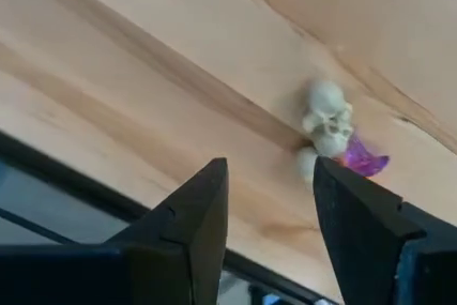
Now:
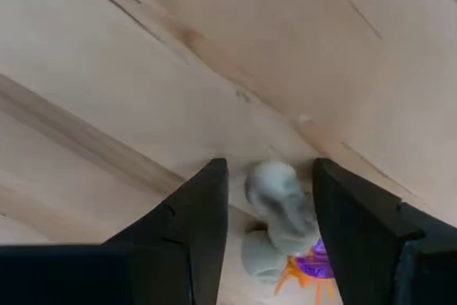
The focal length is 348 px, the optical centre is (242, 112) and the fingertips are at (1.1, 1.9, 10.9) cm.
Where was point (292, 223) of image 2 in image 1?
[333, 131]
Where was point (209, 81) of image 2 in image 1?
[274, 21]
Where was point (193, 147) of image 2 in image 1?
[260, 74]
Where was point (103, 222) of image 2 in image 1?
[198, 149]
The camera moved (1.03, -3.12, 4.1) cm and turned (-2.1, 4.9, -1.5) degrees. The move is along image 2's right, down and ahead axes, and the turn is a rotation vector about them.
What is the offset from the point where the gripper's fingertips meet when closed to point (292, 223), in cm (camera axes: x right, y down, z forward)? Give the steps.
Match in image 1: (333, 131)
Lens distortion: small
Without the rotation = (333, 131) rotated by (2.1, -4.9, 1.5) degrees = (301, 120)
Parallax in y = 120 − 223 = -103 px
Pixels from centre = 120 − 112 = 8 px
Depth = (focal length × move down − pixels from centre × move ahead) / parallax = (348 × (-3.12) − 8 × 4.1) / (-103) = (-1085.76 − 32.8) / (-103) = -1118.56 / (-103) = 10.9 cm
Right of the camera = (x − centre x) × depth / focal length = (292 − 242) × 10.9 / 348 = 1.6 cm
Down from the camera = (y − centre y) × depth / focal length = (223 − 112) × 10.9 / 348 = 3.5 cm
From the fingertips = (right, down, depth) − fingertips = (1.6, 3.5, 10.9) − (1.1, 1.9, 10.9) = (0.5, 1.6, 0.0) cm
Would the fingertips close on that exact spot? maybe
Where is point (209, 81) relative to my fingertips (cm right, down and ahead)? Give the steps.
Match in image 1: (274, 21)
Lens distortion: small
Without the rotation = (274, 21) rotated by (2.1, -4.9, 1.5) degrees = (247, 8)
Parallax in y = 8 − 81 = -73 px
Pixels from centre = 8 − 112 = -104 px
Depth = (focal length × move down − pixels from centre × move ahead) / parallax = (348 × (-3.12) − (-104) × 4.1) / (-73) = (-1085.76 − (-426.4)) / (-73) = -659.36 / (-73) = 9.0 cm
Right of the camera = (x − centre x) × depth / focal length = (209 − 242) × 9.0 / 348 = -0.9 cm
Down from the camera = (y − centre y) × depth / focal length = (81 − 112) × 9.0 / 348 = -0.8 cm
From the fingertips = (right, down, depth) − fingertips = (-0.9, -0.8, 9.0) − (1.1, 1.9, 10.9) = (-2.0, -2.7, -1.9) cm
Would the fingertips close on that exact spot? no
